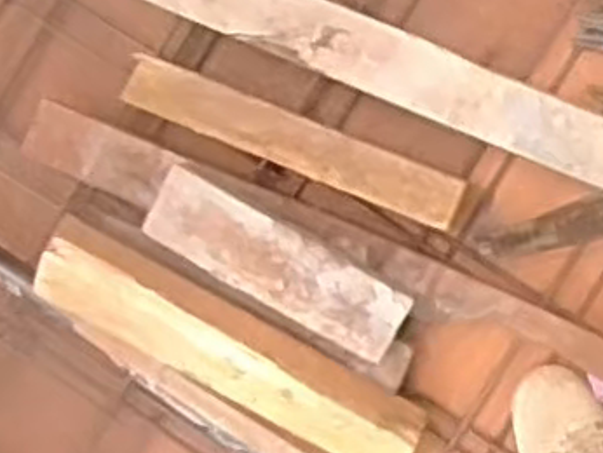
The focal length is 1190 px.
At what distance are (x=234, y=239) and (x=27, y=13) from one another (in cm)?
37.2

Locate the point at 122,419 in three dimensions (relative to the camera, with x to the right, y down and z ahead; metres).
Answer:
(-0.189, 0.205, 1.292)

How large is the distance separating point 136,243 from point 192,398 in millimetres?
168

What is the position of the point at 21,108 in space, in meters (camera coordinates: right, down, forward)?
(-0.304, -0.129, 1.328)

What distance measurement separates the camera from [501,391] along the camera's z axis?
47.96 inches

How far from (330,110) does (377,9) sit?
0.381ft

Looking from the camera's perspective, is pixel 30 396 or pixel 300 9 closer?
pixel 300 9

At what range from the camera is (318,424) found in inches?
45.23

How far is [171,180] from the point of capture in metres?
1.147

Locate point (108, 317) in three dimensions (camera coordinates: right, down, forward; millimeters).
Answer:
(-186, 89, 1177)

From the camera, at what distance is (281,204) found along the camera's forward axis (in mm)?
1183

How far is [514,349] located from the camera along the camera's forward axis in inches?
47.94

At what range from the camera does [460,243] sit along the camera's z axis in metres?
1.202

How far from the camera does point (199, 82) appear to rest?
1.166 meters

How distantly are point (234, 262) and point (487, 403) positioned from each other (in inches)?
12.14

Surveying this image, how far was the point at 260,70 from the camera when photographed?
1.249 m

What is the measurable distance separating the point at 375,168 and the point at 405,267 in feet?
0.348

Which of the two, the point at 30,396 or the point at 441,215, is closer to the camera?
the point at 441,215

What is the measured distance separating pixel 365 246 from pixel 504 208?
0.154m

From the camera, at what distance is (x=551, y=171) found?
3.886 ft
